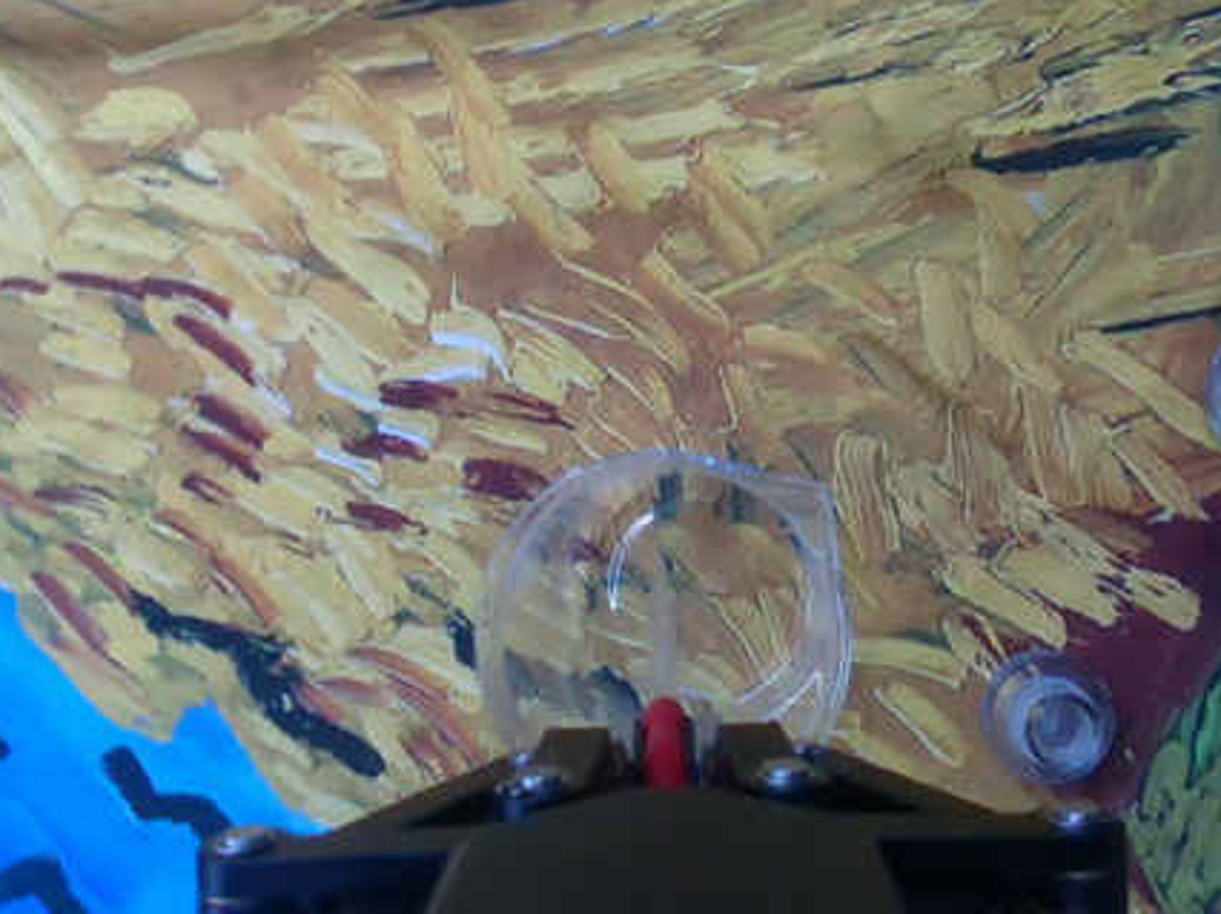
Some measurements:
[request] For grasp planning: is the width of the small vial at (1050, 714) more than 2 inches?
A: No B: Yes
[reply] A
[request] which direction does the small vial have to move sideways to be centered in the pic?
A: right B: left
[reply] B
